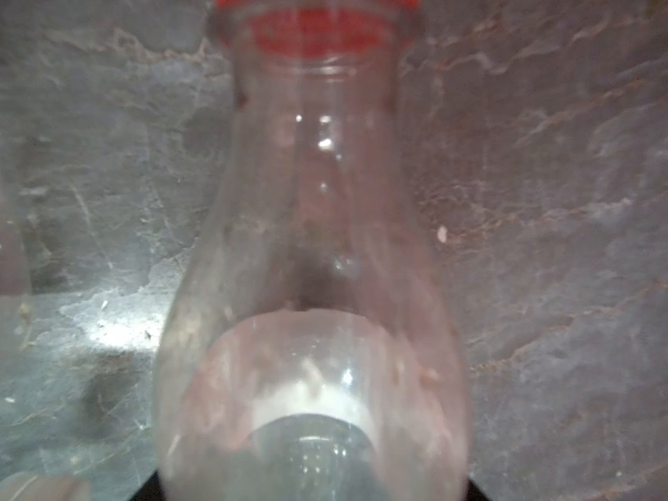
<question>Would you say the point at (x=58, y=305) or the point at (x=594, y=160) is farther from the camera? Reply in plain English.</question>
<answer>The point at (x=594, y=160) lies farther out.</answer>
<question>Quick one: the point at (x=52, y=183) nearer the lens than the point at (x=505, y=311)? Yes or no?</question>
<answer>yes</answer>
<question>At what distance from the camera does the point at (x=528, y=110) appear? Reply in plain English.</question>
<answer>Looks like 10.5 cm.</answer>
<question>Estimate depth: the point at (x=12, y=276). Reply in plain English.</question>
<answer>7.8 cm from the camera.</answer>
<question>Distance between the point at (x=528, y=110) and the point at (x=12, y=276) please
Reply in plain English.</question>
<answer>About 17.9 cm.</answer>
